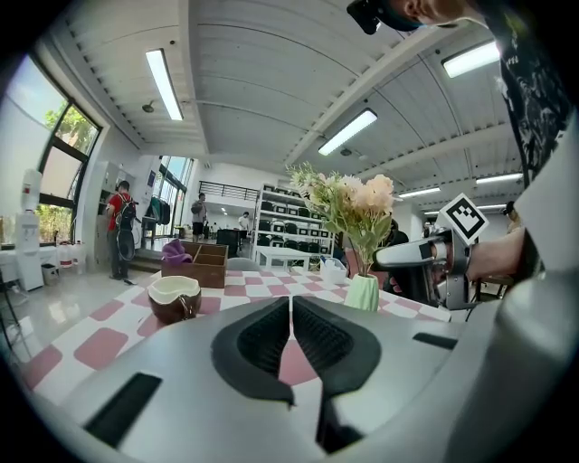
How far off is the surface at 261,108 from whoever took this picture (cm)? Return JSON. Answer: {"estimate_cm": 169.5}
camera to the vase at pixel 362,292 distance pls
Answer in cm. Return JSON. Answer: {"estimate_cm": 18.0}
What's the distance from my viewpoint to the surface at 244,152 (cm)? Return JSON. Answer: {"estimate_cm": 300.6}
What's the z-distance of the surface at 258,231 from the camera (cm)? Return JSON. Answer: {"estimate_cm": 266.0}
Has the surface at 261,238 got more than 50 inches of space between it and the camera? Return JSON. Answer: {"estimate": true}
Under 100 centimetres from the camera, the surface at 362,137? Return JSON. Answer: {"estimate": false}
